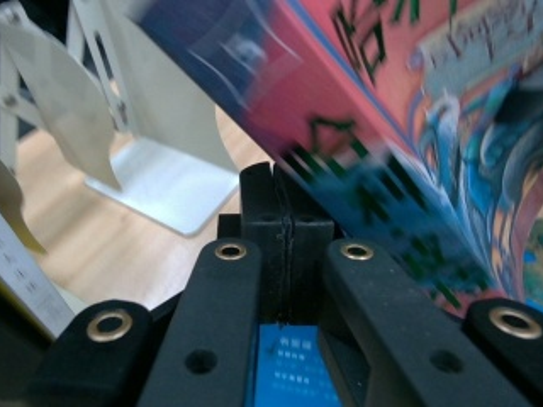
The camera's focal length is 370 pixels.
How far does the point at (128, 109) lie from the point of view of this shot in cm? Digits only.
36.4
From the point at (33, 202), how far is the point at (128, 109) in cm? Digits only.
12.7
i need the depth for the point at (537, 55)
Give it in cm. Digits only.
14.5
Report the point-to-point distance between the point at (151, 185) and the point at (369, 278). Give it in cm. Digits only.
30.3
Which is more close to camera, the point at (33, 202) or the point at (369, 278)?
point at (369, 278)
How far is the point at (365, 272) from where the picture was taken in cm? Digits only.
7.4
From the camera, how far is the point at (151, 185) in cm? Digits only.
34.2
